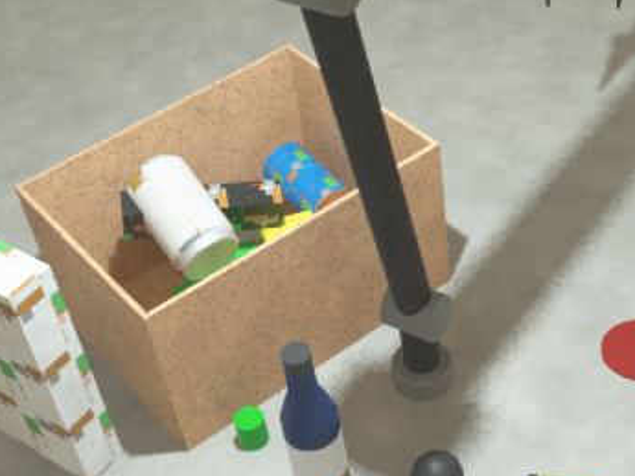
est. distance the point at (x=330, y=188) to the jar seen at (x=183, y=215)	0.24 meters
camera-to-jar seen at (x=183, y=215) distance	1.41 meters
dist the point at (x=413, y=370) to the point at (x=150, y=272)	0.42 meters
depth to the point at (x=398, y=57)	1.94 meters
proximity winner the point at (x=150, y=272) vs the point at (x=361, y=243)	the point at (x=361, y=243)
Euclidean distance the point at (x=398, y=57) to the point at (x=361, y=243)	0.60 meters
